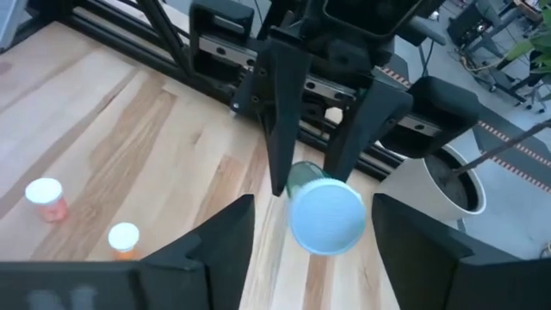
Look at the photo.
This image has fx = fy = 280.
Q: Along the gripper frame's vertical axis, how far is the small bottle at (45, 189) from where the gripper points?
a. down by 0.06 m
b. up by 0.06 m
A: a.
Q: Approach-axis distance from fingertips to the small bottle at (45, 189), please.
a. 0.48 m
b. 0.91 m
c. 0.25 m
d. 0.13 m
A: d.
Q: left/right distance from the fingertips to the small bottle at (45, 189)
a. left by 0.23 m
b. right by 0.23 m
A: a.
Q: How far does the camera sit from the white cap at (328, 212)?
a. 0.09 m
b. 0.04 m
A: a.
